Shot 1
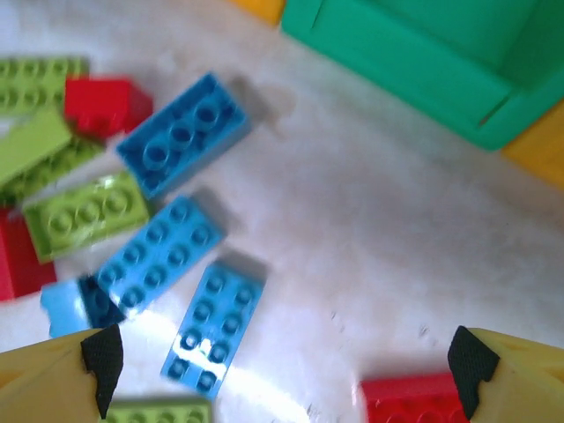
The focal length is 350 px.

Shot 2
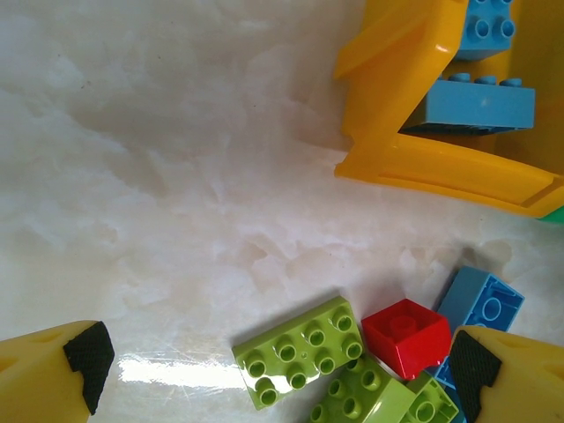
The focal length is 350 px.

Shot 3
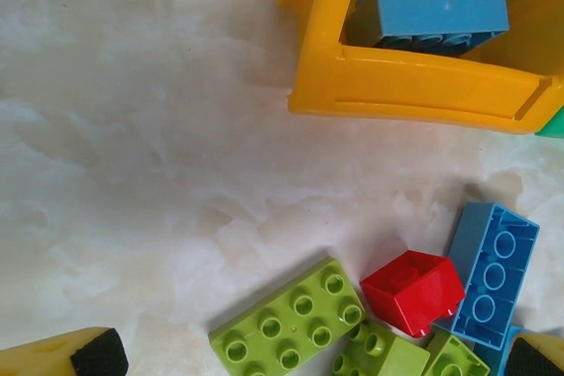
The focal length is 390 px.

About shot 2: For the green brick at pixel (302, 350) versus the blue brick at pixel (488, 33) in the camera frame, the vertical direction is down.
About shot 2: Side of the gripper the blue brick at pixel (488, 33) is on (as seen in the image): right
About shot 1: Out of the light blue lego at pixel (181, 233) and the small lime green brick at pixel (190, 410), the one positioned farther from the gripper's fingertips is the small lime green brick.
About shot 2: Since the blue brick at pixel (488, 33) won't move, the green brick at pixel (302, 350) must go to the right in the image to meet it.
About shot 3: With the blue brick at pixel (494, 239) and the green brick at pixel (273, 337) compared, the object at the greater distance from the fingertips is the blue brick.
